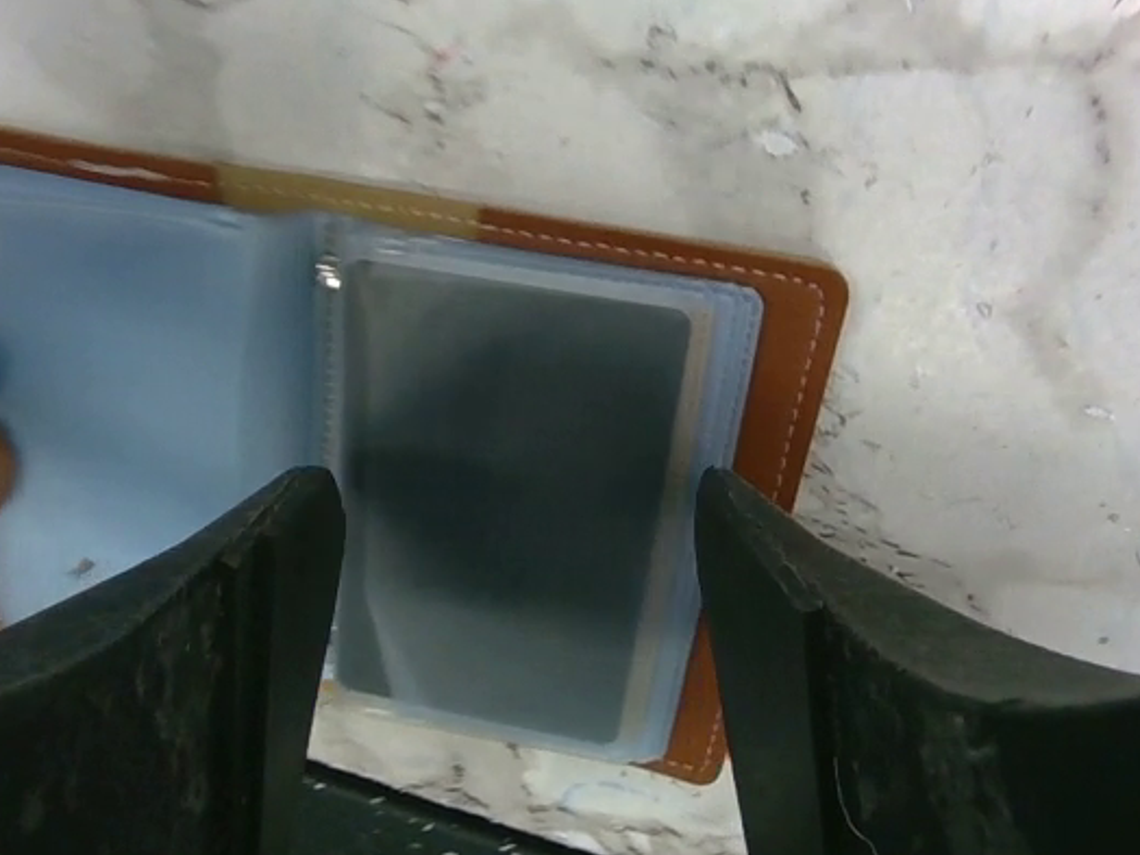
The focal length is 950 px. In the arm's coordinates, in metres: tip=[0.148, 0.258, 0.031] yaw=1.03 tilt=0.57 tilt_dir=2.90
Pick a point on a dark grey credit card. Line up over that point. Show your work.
Dark grey credit card: pixel (512, 464)
Going straight down, the gripper lands at: (525, 469)
Gap right in the image ≈ -0.003 m
Gap up in the image ≈ 0.001 m
Image right, in the arm's axes = (cos(yaw), sin(yaw)) = (cos(1.03), sin(1.03)) = (0.515, 0.857)
Image up, in the arm's axes = (-sin(yaw), cos(yaw)) = (-0.857, 0.515)
Move = gap right × image right + gap up × image up = -0.003 × (0.515, 0.857) + 0.001 × (-0.857, 0.515) = (-0.002, -0.002) m
Goal = tip + move = (0.148, 0.258) + (-0.002, -0.002) = (0.146, 0.256) m
Length of the move = √((-0.002)² + (-0.002)²) = 0.003 m
Lined up before the move (within 0.02 m)? 0.003 < 0.02, so yes
